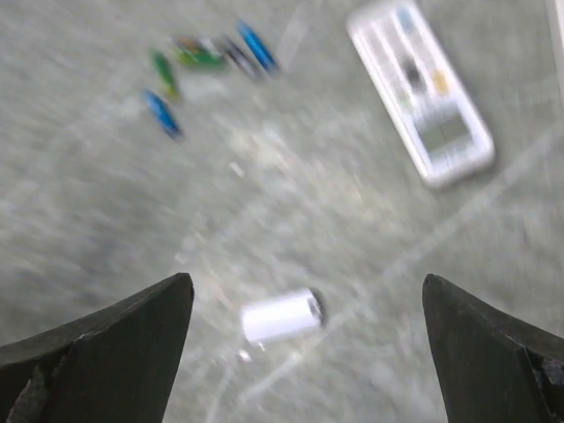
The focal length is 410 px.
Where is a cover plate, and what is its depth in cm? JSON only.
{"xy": [283, 316], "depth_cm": 29.3}
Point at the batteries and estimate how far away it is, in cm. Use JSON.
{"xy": [162, 112], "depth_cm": 33.6}
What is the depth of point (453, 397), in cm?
11.5
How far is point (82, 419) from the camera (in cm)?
8.3
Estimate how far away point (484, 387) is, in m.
0.092
